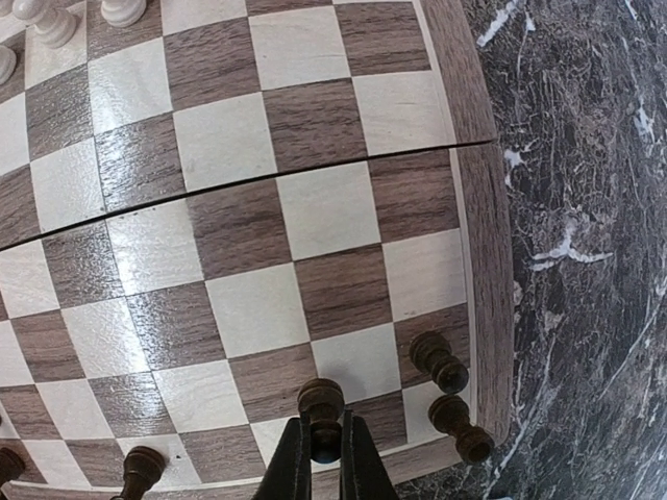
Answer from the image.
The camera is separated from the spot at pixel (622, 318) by 178 millimetres.
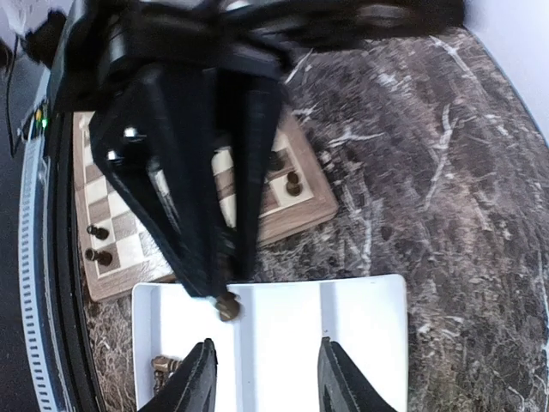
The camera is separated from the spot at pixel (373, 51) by 385 millimetres.
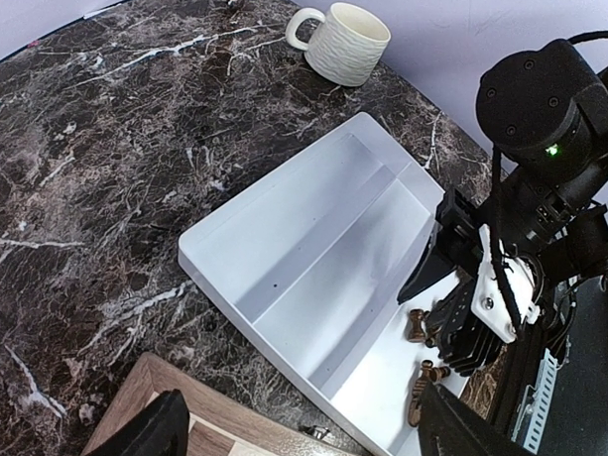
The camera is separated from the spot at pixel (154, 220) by 268 millimetres.
